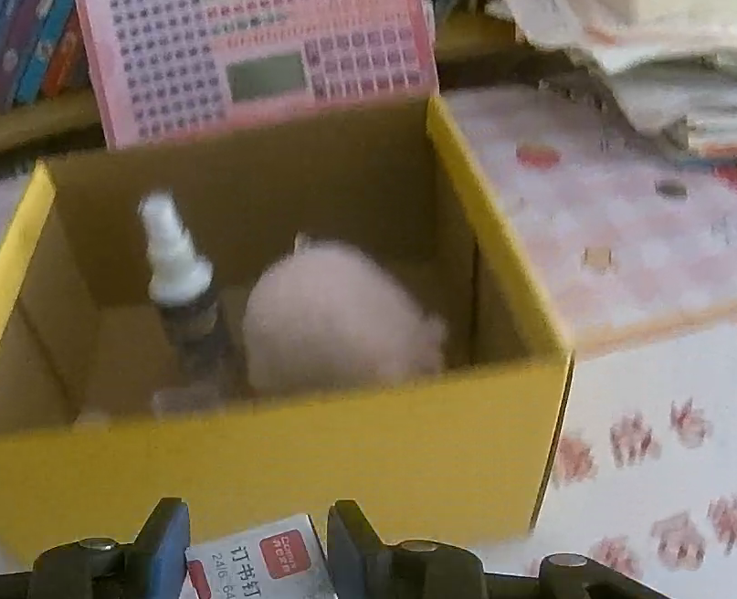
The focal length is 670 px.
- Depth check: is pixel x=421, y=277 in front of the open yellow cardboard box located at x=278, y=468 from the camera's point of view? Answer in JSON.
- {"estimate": false}
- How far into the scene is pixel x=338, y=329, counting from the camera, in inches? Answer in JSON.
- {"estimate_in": 12.5}
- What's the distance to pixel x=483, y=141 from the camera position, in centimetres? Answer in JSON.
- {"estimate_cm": 57.5}
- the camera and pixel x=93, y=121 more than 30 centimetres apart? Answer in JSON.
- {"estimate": true}
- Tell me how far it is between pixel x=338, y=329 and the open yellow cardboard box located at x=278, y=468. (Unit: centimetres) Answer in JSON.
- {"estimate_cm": 9.5}
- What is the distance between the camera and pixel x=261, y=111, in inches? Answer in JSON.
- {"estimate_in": 24.1}
